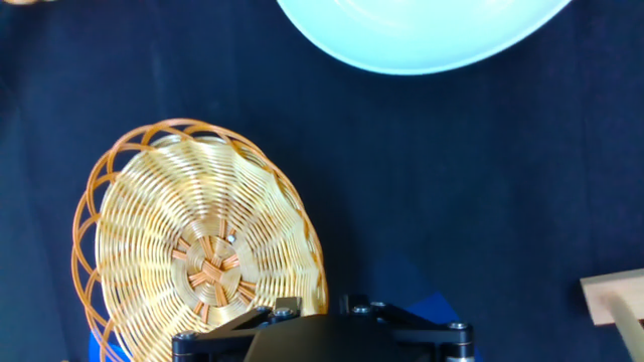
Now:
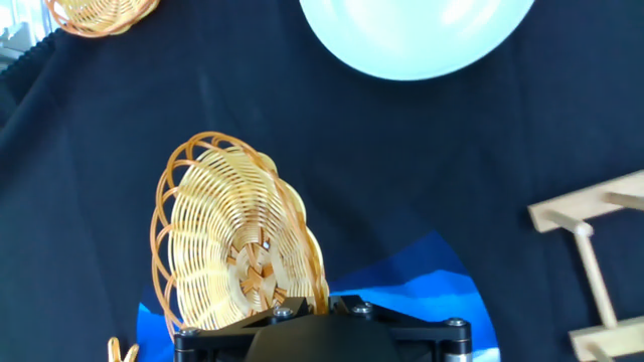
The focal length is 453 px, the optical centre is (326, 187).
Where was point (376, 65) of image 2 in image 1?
[364, 50]
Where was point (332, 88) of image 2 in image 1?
[309, 79]
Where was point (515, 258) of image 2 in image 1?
[553, 352]
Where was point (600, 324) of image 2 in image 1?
out of view
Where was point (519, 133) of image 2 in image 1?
[579, 165]
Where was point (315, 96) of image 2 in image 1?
[287, 88]
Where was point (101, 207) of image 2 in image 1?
[50, 207]
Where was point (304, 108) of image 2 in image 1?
[272, 104]
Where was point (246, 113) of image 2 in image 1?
[202, 106]
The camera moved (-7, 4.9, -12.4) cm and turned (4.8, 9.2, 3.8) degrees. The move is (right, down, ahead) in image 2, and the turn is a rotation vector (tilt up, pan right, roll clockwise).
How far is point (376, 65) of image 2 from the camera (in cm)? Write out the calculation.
Same point in image 1: (364, 50)
Lens distortion: small
With the camera's turn undone = (364, 50) rotated by (-4.8, -9.2, -3.8) degrees = (283, 91)
Shift in x = 283 - 376 = -93 px
Pixels from centre = 283 - 326 = -43 px
Depth = (focal length * move right - pixels from centre * move ahead) / shift = (453 * (-7) - (-43) * (-12.4)) / (-93) = (-3171 - 533.2) / (-93) = -3704.2 / (-93) = 39.8 cm
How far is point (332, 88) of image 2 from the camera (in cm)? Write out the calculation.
Same point in image 1: (309, 79)
Lens distortion: small
With the camera's turn undone = (309, 79) rotated by (-4.8, -9.2, -3.8) degrees = (230, 120)
Shift in x = 230 - 332 = -102 px
Pixels from centre = 230 - 326 = -96 px
Depth = (focal length * move right - pixels from centre * move ahead) / shift = (453 * (-7) - (-96) * (-12.4)) / (-102) = (-3171 - 1190.4) / (-102) = -4361.4 / (-102) = 42.8 cm
